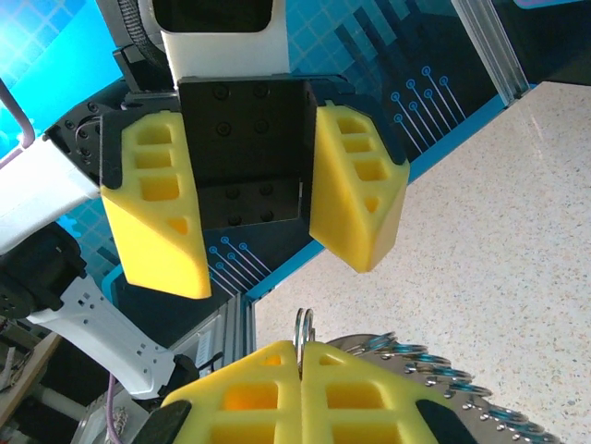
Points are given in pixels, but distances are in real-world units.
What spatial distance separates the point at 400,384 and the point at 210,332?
0.817 metres

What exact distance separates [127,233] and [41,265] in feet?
1.206

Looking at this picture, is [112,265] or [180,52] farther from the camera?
[112,265]

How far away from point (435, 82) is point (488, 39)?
112 millimetres

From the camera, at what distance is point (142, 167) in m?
0.112

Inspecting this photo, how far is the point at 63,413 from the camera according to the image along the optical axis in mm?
1853

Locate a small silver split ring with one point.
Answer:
(302, 324)

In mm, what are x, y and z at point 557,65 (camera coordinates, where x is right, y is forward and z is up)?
(431, 591, 265)

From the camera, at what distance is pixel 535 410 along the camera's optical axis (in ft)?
1.050

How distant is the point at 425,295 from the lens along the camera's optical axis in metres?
0.491

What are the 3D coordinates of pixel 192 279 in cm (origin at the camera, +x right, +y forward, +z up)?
(-2.7, 9.5, -1.4)

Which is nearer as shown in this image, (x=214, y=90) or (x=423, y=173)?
(x=214, y=90)

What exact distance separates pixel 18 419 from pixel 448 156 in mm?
2285

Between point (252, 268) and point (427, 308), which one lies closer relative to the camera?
point (427, 308)

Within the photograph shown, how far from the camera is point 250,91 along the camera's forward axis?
14.5cm

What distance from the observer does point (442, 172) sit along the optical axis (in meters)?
0.657

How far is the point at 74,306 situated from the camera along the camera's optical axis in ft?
1.403

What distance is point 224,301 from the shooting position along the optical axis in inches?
34.29
